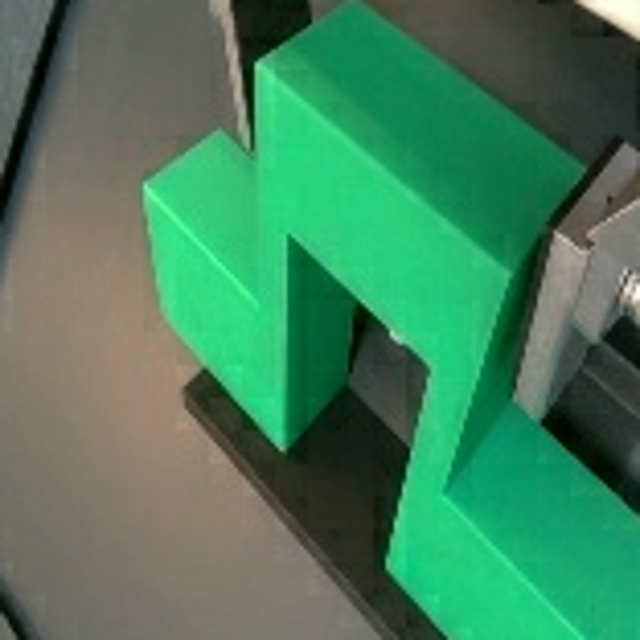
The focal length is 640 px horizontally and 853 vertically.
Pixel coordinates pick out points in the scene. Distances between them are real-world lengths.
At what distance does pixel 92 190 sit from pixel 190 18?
7.3cm

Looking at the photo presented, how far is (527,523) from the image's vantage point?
14.2cm

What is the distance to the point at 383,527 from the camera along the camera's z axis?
7.49 inches

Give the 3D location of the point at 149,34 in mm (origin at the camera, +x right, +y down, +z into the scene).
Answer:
(-69, -87, 271)

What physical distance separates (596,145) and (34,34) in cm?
23.7

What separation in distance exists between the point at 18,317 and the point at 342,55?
0.772ft

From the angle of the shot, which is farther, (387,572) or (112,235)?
(112,235)

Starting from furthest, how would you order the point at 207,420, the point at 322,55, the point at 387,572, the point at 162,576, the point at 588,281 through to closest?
the point at 162,576 > the point at 207,420 > the point at 387,572 > the point at 322,55 > the point at 588,281

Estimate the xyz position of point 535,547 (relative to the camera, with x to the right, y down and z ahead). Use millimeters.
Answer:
(48, 38, 139)

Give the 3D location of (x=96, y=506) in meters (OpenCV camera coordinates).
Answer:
(-0.098, 0.062, 0.286)

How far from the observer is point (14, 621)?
1.029ft

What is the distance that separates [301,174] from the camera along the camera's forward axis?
134 mm

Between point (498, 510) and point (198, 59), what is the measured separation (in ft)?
0.60

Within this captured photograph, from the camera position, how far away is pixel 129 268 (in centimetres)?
27.6

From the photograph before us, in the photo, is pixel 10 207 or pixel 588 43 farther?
pixel 10 207

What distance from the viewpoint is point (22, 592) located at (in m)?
0.31

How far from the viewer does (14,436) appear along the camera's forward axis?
31.4cm

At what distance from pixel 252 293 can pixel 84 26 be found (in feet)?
0.56

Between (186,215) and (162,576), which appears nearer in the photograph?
(186,215)

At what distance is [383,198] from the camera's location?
0.389 feet

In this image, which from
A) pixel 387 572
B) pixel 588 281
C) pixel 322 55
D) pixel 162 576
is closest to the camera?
pixel 588 281

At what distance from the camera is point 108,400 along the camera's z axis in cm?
28.2

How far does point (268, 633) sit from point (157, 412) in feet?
0.27
